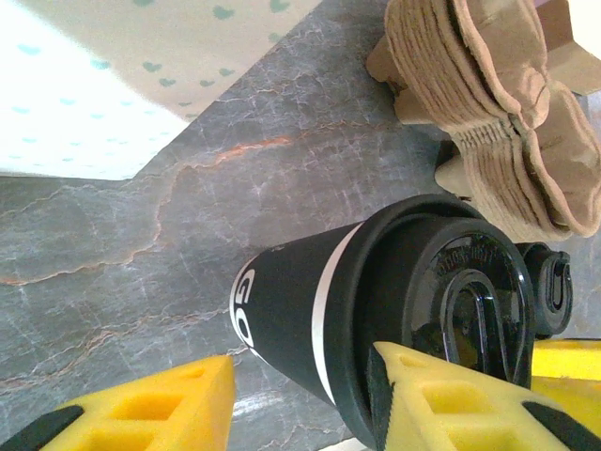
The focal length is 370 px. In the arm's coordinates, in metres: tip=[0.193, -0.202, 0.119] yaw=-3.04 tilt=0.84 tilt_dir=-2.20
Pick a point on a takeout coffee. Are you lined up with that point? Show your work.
Takeout coffee: pixel (300, 311)
Spot straight below the gripper: (170, 322)
Error right in the image ≈ 0.014 m
Error up in the image ≈ 0.011 m
Image right, in the arm's axes = (cos(yaw), sin(yaw)) = (cos(-3.04), sin(-3.04)) = (-0.995, -0.101)
Image up, in the arm's axes = (-sin(yaw), cos(yaw)) = (0.101, -0.995)
Move = error right · image right + error up · image up = 0.014 · (-0.995, -0.101) + 0.011 · (0.101, -0.995) = (-0.013, -0.012) m
Goal = tip + move = (0.193, -0.202) + (-0.013, -0.012) = (0.180, -0.214) m
Length of the move = √((-0.013)² + (-0.012)²) = 0.018 m
Lined up (within 0.02 m)? 0.018 < 0.02, so yes
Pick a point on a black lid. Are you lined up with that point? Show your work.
Black lid: pixel (460, 296)
Spot straight below the gripper: (170, 322)
Error right in the image ≈ 0.060 m
Error up in the image ≈ 0.014 m
Image right, in the arm's axes = (cos(yaw), sin(yaw)) = (cos(-3.04), sin(-3.04)) = (-0.995, -0.101)
Image up, in the arm's axes = (-sin(yaw), cos(yaw)) = (0.101, -0.995)
Move = error right · image right + error up · image up = 0.060 · (-0.995, -0.101) + 0.014 · (0.101, -0.995) = (-0.058, -0.020) m
Goal = tip + move = (0.193, -0.202) + (-0.058, -0.020) = (0.135, -0.222) m
Length of the move = √((-0.058)² + (-0.020)²) = 0.061 m
Lined up (within 0.02 m)? 0.061 ≥ 0.02, so no
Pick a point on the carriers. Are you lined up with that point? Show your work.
Carriers: pixel (498, 123)
Spot straight below the gripper: (170, 322)
Error right in the image ≈ 0.188 m
Error up in the image ≈ 0.122 m
Image right, in the arm's axes = (cos(yaw), sin(yaw)) = (cos(-3.04), sin(-3.04)) = (-0.995, -0.101)
Image up, in the arm's axes = (-sin(yaw), cos(yaw)) = (0.101, -0.995)
Move = error right · image right + error up · image up = 0.188 · (-0.995, -0.101) + 0.122 · (0.101, -0.995) = (-0.175, -0.140) m
Goal = tip + move = (0.193, -0.202) + (-0.175, -0.140) = (0.018, -0.342) m
Length of the move = √((-0.175)² + (-0.140)²) = 0.224 m
Lined up (within 0.02 m)? 0.224 ≥ 0.02, so no
